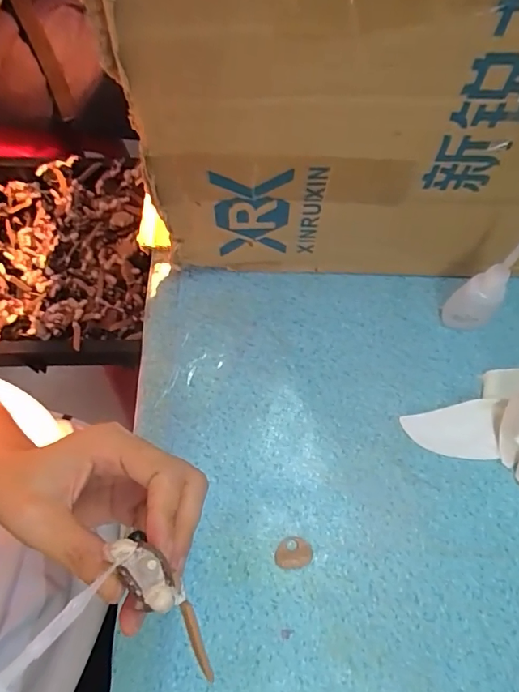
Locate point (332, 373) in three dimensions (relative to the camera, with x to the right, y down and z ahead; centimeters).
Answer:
(5.6, 2.3, 35.2)

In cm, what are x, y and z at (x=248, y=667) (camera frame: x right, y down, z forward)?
(-0.7, 20.1, 26.7)

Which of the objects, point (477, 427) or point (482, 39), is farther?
point (477, 427)

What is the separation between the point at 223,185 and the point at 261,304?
10.6 cm

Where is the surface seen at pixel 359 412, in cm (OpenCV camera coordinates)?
(7.4, 5.1, 33.8)

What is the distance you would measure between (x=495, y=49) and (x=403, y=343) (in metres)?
0.193

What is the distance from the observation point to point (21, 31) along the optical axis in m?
0.671

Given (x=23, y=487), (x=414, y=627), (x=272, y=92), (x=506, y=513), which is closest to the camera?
(x=23, y=487)

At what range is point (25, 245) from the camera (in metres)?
0.707

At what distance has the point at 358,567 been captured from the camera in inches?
11.46

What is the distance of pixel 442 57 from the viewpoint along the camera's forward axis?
222 mm

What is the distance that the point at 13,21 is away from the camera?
0.663 metres

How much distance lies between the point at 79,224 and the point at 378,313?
0.520 metres

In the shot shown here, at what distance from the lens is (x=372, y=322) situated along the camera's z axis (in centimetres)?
36.9

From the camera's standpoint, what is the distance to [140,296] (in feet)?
2.044

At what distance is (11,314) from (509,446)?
58.4 cm

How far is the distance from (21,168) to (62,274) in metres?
0.184

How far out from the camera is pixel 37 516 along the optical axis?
199 millimetres

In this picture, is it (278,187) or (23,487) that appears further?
(278,187)

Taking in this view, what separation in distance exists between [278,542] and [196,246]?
21.6 cm

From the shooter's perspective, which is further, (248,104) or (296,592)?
(296,592)

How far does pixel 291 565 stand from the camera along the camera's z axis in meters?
0.285

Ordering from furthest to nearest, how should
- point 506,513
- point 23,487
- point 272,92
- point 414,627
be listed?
point 506,513
point 414,627
point 272,92
point 23,487
